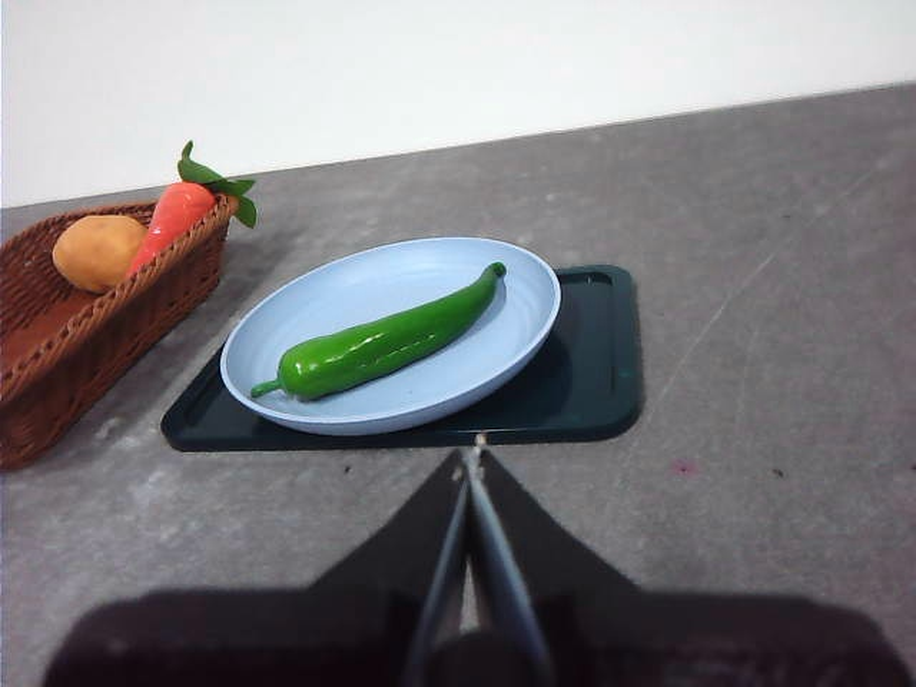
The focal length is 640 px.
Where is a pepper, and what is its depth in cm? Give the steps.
Pixel: (379, 345)
Edges: (374, 321), (395, 371)
Span in pixels = sqrt((395 - 374)**2 + (371 - 321)**2) = 54 px
Real span ~ 3.1 cm
Distance = focal length * real span / span in pixels = 640 * 3.1 / 54 = 36.7 cm
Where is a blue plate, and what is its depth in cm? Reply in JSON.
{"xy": [523, 286], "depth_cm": 39.9}
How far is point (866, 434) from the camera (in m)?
0.275
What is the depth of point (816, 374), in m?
0.311
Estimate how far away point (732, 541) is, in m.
0.244
